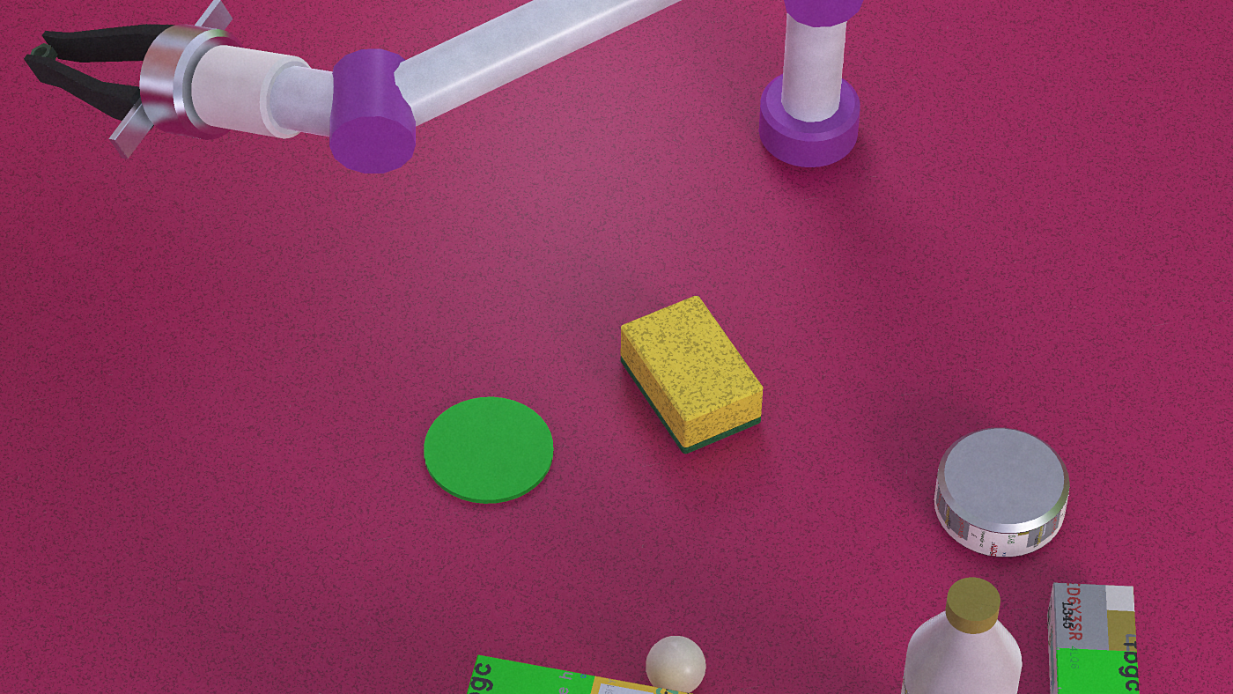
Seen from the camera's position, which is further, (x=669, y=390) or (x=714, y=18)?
(x=714, y=18)

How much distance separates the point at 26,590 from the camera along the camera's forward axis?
211.5 centimetres

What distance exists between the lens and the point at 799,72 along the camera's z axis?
7.528 ft

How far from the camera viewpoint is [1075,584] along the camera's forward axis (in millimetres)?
2079

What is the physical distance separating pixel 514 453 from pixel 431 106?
0.803 ft

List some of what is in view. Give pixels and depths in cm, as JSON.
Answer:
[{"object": "can", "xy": [1001, 492], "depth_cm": 212.6}, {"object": "ball", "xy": [675, 664], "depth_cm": 204.2}]

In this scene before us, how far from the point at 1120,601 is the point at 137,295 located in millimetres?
700

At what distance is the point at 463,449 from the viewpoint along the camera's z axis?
2.18 metres

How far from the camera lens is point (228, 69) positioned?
2.14 meters

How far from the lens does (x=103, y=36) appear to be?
88.31 inches

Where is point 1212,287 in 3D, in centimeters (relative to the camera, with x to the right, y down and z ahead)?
(41.0, -4.1, 228.2)

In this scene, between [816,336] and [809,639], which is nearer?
[809,639]

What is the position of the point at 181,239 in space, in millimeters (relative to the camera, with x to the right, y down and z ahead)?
(-302, -74, 2302)

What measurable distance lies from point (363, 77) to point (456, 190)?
26.3 centimetres

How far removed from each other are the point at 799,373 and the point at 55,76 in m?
0.54

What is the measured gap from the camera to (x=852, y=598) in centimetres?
211.6

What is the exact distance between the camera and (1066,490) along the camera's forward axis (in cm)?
213.0

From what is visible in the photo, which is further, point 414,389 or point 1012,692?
point 414,389
